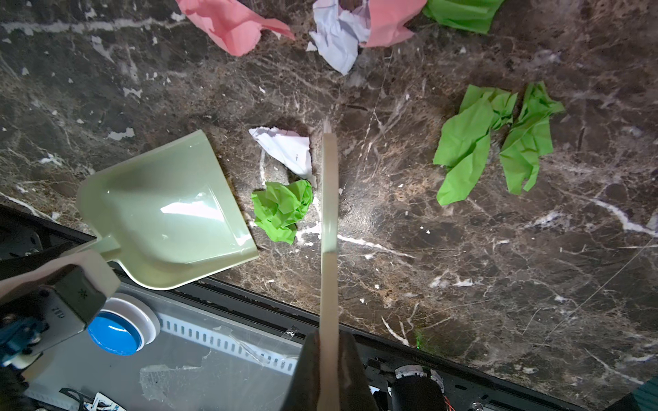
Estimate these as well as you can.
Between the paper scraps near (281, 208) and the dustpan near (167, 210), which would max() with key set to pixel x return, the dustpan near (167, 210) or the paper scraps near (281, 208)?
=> the paper scraps
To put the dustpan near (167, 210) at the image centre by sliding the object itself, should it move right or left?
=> right
